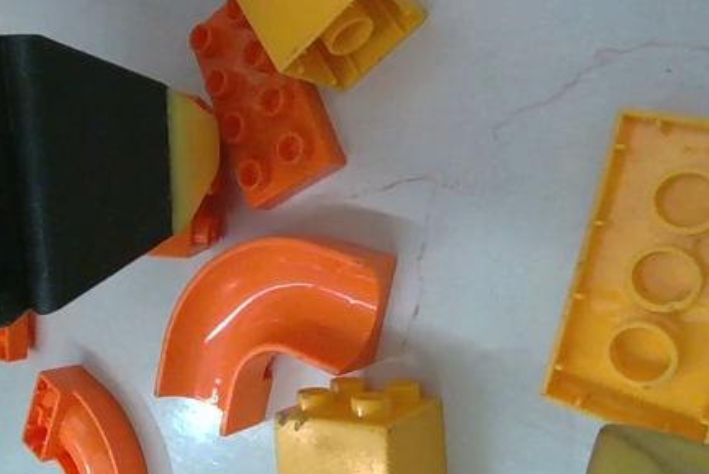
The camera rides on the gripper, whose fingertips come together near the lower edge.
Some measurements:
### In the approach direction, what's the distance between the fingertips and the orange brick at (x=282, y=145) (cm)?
Approximately 10.4 cm

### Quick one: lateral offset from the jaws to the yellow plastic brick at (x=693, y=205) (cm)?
Right: 8.3 cm

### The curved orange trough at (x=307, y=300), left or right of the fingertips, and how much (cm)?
Right: 1.0 cm

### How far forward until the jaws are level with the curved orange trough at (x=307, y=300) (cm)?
Approximately 8.2 cm

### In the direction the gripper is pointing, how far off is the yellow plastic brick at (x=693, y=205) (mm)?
Approximately 46 mm

